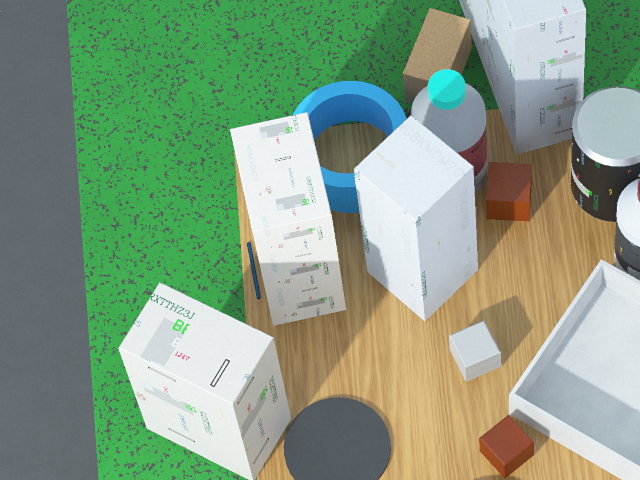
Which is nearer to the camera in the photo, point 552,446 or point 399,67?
point 552,446

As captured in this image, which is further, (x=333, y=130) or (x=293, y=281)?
(x=333, y=130)

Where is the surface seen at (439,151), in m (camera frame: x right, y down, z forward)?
(0.093, -0.069, 2.042)

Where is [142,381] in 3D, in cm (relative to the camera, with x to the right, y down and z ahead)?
(-13.8, 11.0, 205.7)

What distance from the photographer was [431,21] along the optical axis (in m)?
2.25

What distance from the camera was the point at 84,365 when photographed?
3.06 metres

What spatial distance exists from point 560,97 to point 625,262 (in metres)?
0.15

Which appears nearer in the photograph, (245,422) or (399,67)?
(245,422)

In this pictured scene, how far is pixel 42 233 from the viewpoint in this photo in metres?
3.14

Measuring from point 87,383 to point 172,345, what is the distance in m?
1.05

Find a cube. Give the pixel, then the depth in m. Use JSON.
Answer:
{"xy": [506, 446], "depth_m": 2.100}

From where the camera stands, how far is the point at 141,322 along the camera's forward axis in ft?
6.63

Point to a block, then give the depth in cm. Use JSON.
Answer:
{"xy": [509, 191], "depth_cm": 219.4}

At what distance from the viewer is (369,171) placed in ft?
6.69

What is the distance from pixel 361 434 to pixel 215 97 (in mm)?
344

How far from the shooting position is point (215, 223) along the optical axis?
7.355 feet

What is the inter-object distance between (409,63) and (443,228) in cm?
21.7

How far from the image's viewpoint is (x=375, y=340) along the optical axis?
218.3 centimetres

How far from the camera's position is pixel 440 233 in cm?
207.7
